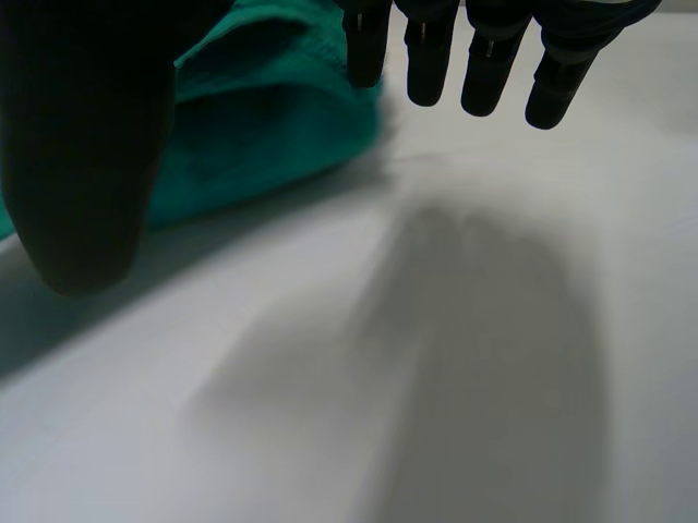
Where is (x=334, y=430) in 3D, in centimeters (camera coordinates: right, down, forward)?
(-0.3, 5.5, 13.6)

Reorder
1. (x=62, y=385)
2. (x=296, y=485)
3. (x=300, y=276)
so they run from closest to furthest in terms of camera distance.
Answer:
(x=296, y=485) → (x=62, y=385) → (x=300, y=276)

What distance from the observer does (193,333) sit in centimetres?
16.9

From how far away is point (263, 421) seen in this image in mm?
141

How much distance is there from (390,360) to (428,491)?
0.150 feet

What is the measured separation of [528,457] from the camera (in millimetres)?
127

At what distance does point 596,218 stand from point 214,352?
19.2 cm

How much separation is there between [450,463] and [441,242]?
0.106 m

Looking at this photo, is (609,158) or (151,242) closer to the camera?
(151,242)

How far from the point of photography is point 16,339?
0.172 meters

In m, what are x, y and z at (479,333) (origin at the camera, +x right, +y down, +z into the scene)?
(0.051, 0.029, 0.163)

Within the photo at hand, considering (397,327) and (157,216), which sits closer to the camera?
(397,327)

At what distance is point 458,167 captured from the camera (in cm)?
26.1

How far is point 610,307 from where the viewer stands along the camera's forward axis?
170 mm

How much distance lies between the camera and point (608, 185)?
9.38 inches

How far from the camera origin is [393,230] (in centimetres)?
21.5

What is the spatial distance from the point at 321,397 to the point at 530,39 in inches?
19.31

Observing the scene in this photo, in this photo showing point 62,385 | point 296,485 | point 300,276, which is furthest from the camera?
point 300,276

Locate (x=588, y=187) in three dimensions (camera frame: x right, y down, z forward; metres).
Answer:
(0.135, -0.039, 0.237)

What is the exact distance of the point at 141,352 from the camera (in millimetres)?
164

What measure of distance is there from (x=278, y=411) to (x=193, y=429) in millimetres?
28

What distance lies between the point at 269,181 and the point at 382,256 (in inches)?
2.86
